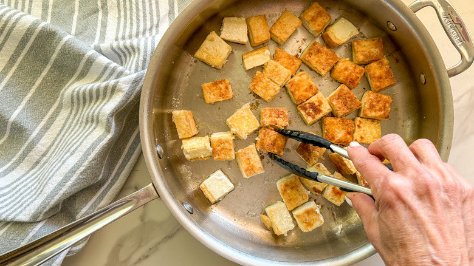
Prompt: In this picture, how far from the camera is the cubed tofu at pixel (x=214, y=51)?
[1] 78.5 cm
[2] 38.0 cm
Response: 2

